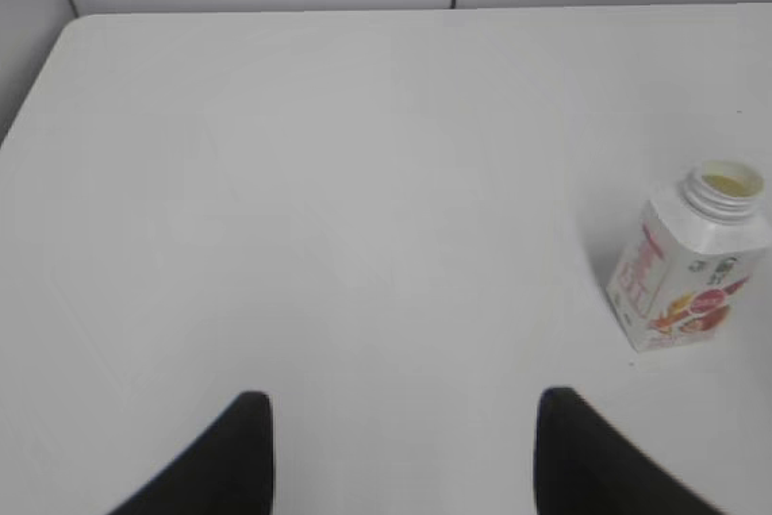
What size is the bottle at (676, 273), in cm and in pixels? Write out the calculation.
Actual size ≈ 12.2 cm
Edge pixels: (631, 343), (747, 165)
Size in pixels = √((747 - 631)² + (343 - 165)²) = 212 px
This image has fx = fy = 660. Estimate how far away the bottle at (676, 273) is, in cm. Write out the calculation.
Distance from the camera = focal length · actual size / size in pixels = 660 · 12.2 / 212 = 38.0 cm
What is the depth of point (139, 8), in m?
0.69
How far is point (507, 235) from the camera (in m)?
0.47
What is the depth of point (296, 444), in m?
0.37
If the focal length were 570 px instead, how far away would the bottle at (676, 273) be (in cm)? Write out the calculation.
Distance from the camera = focal length · actual size / size in pixels = 570 · 12.2 / 212 = 32.8 cm
